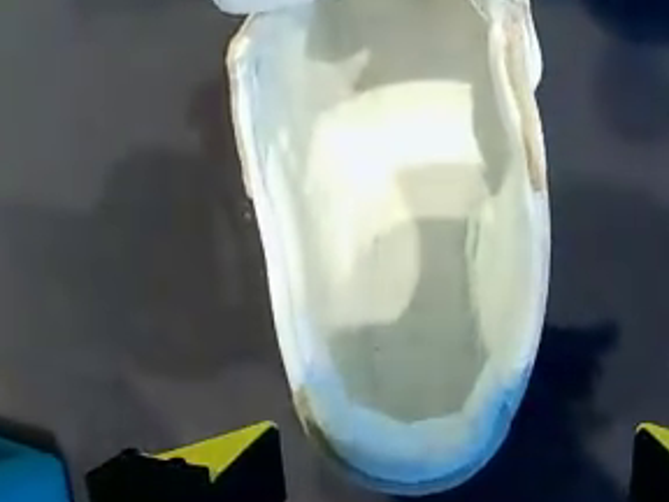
How far apart are the surface at (91,194) and the surface at (595,489) in real space, point to point? Round it. Answer in a sentence.
The distance separating the surface at (91,194) and the surface at (595,489) is roughly 31 cm.
Quick one: the surface at (577,347) or the surface at (256,228), which is farther out from the camera? Answer in a sentence.
Ranking the surface at (256,228) and the surface at (577,347) by depth, the farther comes out as the surface at (256,228).
Depth-wise, which is further back, the surface at (91,194) or the surface at (493,410)? Answer in a sentence.
In terms of distance to the camera, between the surface at (91,194) and the surface at (493,410) the larger belongs to the surface at (91,194).
Going by depth from the camera, is the surface at (595,489) the nearer one relative to the surface at (63,275)?
yep
Give me the range from the camera to the surface at (530,382). Round it. Answer in a sentence.
From the lens, the surface at (530,382) is about 21 cm away.
